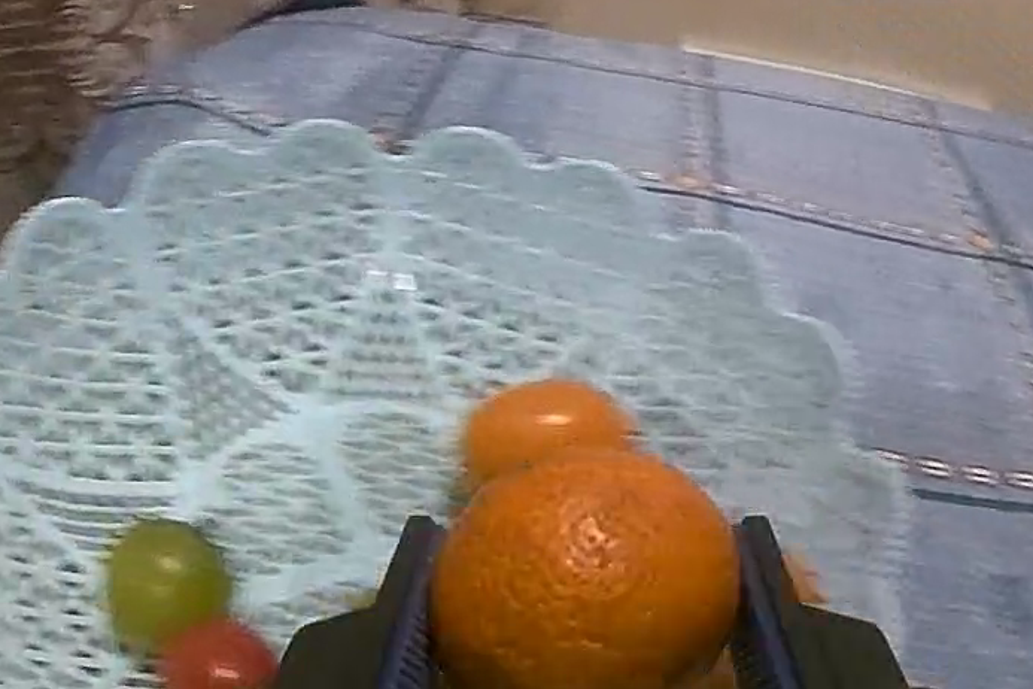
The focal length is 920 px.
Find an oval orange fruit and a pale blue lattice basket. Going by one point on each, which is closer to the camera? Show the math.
Oval orange fruit: at (586, 586), depth ≈ 9.5 cm
Pale blue lattice basket: at (255, 351), depth ≈ 24.2 cm
Comparison: 9.5 < 24.2
Closer: oval orange fruit
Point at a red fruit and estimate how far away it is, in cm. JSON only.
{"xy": [213, 659], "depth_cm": 15.6}
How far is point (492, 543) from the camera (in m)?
0.10
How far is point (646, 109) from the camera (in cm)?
41.1
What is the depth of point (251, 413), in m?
0.24
